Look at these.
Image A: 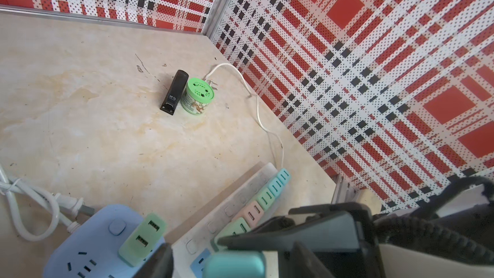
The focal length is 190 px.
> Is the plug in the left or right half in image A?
left
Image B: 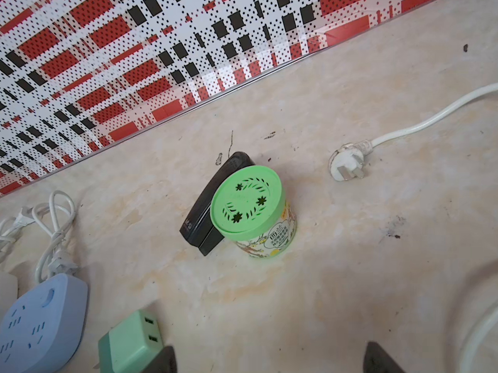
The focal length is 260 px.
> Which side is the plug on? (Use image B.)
right
